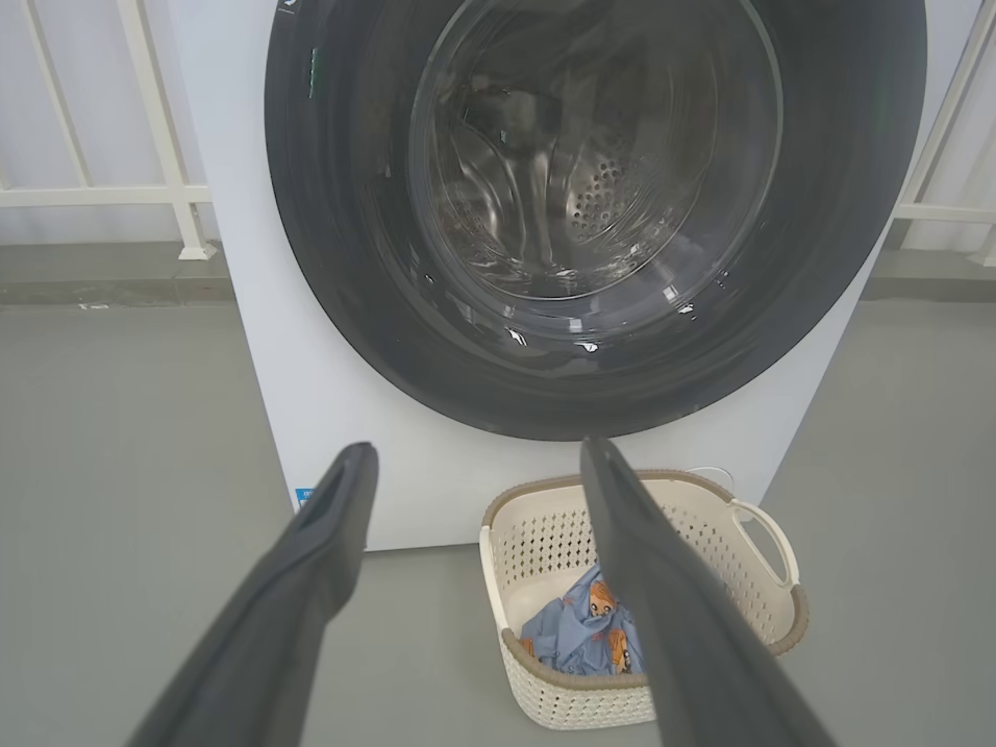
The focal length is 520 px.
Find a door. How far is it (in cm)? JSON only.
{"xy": [327, 209], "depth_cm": 36.2}
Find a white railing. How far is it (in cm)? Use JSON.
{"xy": [16, 196], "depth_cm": 97.7}
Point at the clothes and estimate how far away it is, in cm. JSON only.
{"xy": [582, 630], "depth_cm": 48.2}
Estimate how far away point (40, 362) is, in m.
0.921
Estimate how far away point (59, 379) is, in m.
0.882
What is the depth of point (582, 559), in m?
0.614
